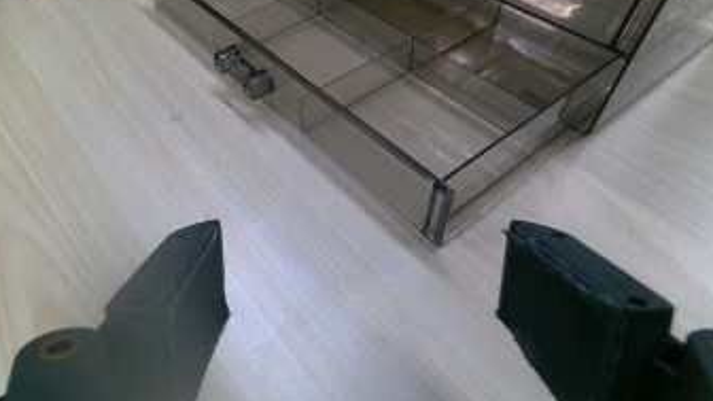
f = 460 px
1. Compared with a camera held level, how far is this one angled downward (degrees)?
48
